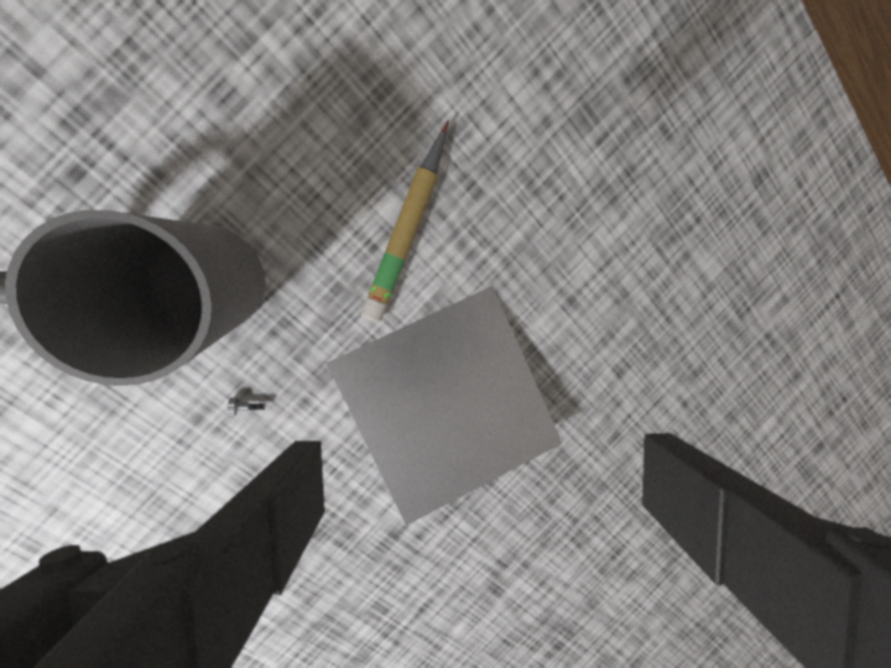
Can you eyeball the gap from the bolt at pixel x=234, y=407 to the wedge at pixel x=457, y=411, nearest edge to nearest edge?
around 1.8 inches

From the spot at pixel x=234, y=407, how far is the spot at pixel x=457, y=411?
around 5.7 inches

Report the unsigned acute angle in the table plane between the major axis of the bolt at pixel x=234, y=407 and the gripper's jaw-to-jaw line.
around 6°

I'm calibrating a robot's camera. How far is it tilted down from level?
around 73°

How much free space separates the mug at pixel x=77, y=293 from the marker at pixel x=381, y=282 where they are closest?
around 2.4 inches

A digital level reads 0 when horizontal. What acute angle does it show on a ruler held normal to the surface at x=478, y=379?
around 79°

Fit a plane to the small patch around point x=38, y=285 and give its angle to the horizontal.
around 90°

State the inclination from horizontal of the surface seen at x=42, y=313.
around 90°

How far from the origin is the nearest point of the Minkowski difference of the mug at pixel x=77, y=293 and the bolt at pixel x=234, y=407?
around 1.7 inches

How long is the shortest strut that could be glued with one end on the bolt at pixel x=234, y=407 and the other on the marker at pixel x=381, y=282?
around 3.3 inches

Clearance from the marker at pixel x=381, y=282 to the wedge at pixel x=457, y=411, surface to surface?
around 0.5 inches

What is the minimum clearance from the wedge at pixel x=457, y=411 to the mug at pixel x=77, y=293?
around 2.1 inches

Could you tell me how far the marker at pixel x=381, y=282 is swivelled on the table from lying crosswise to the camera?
around 67°

